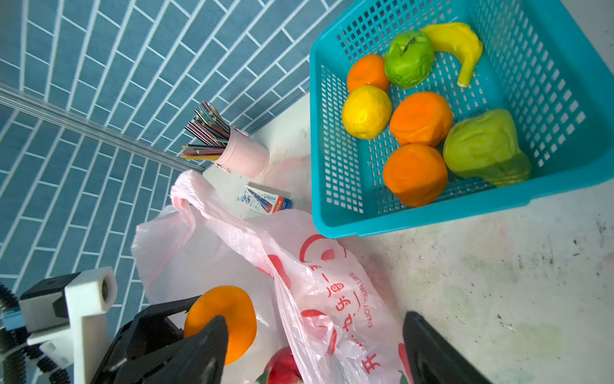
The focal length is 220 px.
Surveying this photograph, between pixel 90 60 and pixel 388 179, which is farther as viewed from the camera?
pixel 90 60

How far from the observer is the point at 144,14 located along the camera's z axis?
41.9cm

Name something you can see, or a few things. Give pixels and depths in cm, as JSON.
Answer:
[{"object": "orange", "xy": [239, 315], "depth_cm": 23.4}]

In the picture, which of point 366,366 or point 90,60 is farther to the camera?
point 90,60

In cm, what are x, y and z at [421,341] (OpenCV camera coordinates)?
(3.9, 4.7, 7.7)

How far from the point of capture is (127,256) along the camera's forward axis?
0.653 meters

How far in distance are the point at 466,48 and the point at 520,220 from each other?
22.4 cm

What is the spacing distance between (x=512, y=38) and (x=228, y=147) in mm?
482

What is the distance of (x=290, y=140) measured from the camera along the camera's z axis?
54.0 cm

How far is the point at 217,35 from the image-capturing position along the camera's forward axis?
18.04 inches

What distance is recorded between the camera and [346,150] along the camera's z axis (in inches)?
14.52

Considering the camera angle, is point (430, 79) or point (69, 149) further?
point (69, 149)

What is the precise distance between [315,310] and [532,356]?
0.694 ft

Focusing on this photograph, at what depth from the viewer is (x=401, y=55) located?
31.7 cm

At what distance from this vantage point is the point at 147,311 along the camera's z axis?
23.8 centimetres

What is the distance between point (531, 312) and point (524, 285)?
2.4 centimetres

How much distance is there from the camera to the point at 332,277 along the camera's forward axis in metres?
0.243

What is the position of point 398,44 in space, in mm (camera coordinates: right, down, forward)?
(130, -219, 323)
